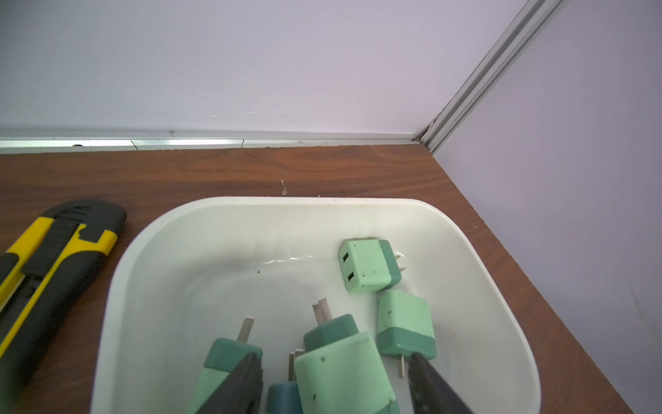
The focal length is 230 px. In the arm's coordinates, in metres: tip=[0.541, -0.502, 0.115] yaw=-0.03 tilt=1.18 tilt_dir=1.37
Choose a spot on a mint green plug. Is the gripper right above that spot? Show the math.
Mint green plug: pixel (369, 265)
Where the gripper would land: (303, 373)
Gap right in the picture ≈ 0.055 m
Gap up in the picture ≈ 0.079 m
Picture right, in the arm's axes = (cos(yaw), sin(yaw)) = (cos(-0.03), sin(-0.03)) = (1.000, -0.030)
Picture up, in the arm's axes = (-sin(yaw), cos(yaw)) = (0.030, 1.000)
Move = gap right * picture right + gap up * picture up = 0.055 * (1.000, -0.030) + 0.079 * (0.030, 1.000) = (0.057, 0.077) m
New position = tip + move = (0.541, -0.502) + (0.057, 0.077) = (0.598, -0.425) m
Length of the move = sqrt(0.057^2 + 0.077^2) = 0.096 m
Lined up (within 0.02 m)? 0.096 >= 0.02, so no
